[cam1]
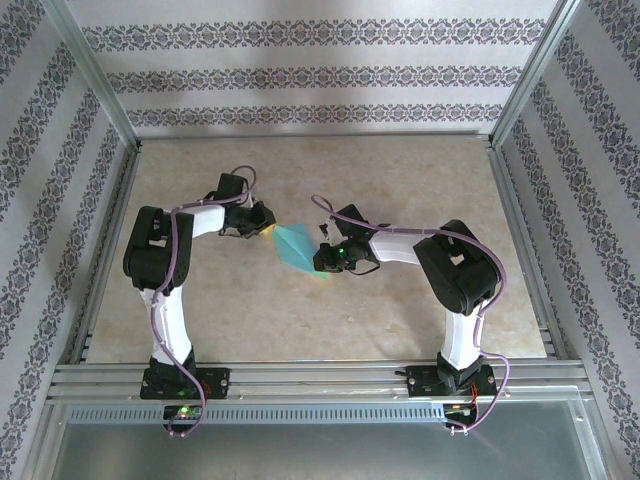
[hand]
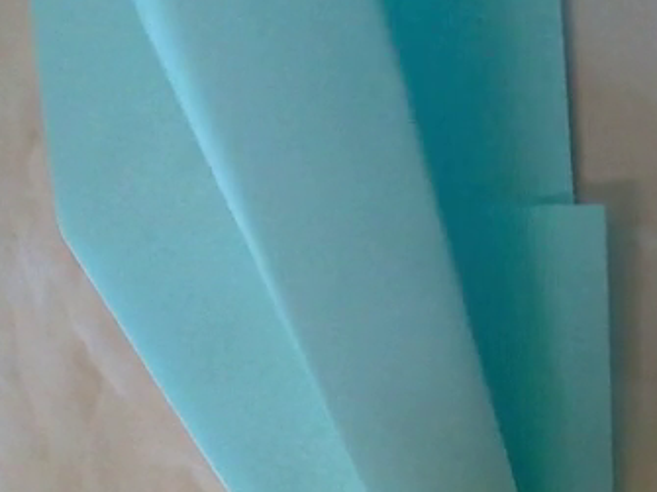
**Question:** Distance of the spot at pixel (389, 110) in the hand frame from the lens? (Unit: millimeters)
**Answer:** 83mm.

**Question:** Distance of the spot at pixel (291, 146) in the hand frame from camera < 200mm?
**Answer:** Yep.

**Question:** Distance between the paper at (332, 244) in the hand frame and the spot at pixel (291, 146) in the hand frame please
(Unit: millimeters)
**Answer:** 12mm.

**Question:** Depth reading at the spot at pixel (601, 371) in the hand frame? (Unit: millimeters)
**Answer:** 71mm.

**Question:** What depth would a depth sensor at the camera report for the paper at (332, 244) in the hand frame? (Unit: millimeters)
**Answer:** 91mm.

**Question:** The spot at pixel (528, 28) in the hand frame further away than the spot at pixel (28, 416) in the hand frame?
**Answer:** Nope.

